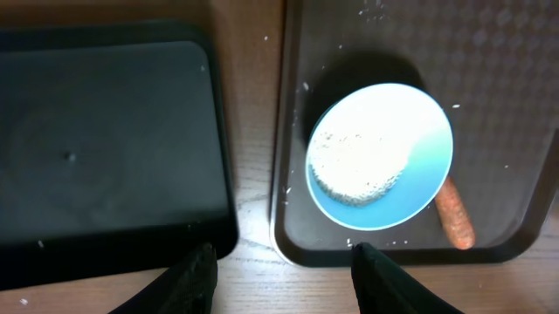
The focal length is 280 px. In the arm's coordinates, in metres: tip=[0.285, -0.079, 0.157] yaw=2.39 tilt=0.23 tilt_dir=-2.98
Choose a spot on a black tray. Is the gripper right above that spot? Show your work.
Black tray: pixel (117, 191)
Going straight down, the gripper lands at: (254, 144)
Gap right in the image: about -0.120 m
Gap up in the image: about -0.040 m
Image right, in the arm's axes = (cos(yaw), sin(yaw)) = (cos(2.39), sin(2.39)) = (-0.731, 0.683)
Image up, in the arm's axes = (-sin(yaw), cos(yaw)) = (-0.683, -0.731)
Move = gap right * image right + gap up * image up = -0.120 * (-0.731, 0.683) + (-0.040) * (-0.683, -0.731) = (0.115, -0.053) m
New position = tip + move = (0.285, -0.079) + (0.115, -0.053) = (0.400, -0.132) m
Distance to move = sqrt(0.115^2 + (-0.053)^2) = 0.127 m
Lined up (within 0.02 m)? 0.127 >= 0.02, so no
